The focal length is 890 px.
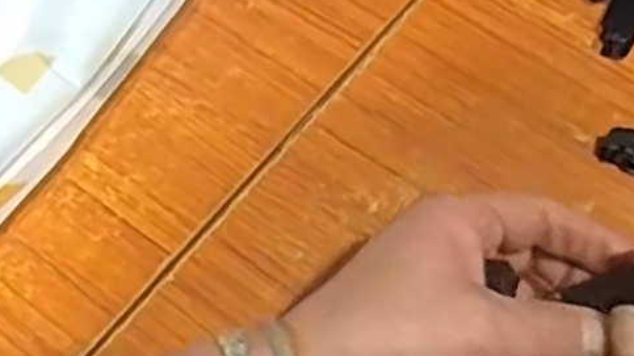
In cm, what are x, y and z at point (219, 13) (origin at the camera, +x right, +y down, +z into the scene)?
(-5.4, -9.1, 49.3)

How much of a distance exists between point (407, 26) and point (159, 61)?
13.7cm

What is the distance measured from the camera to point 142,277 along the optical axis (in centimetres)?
42.1

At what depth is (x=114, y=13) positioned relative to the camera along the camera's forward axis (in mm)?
477

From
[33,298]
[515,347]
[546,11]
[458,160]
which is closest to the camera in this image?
[515,347]

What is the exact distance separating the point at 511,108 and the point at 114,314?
229 mm

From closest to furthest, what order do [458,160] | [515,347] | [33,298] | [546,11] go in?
[515,347] < [33,298] < [458,160] < [546,11]

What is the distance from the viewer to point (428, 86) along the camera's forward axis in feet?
1.56

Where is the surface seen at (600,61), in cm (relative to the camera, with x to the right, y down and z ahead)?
(15.6, -6.4, 49.1)

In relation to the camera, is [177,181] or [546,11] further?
[546,11]

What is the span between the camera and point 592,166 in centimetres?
46.1

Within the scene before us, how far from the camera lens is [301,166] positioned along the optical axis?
44.8 centimetres

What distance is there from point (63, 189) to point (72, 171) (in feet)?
0.04

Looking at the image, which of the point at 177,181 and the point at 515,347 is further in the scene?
the point at 177,181

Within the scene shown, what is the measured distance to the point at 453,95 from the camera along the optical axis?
18.73 inches

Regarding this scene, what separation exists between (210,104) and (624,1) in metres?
0.23

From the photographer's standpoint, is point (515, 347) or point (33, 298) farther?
point (33, 298)

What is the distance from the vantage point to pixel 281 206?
1.437 feet

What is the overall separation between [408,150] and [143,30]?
0.517 feet

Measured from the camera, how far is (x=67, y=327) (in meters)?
0.41

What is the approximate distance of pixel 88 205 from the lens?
17.21 inches

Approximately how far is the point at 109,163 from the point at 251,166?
0.07 meters

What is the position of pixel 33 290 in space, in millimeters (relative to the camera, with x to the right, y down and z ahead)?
(-132, 53, 416)
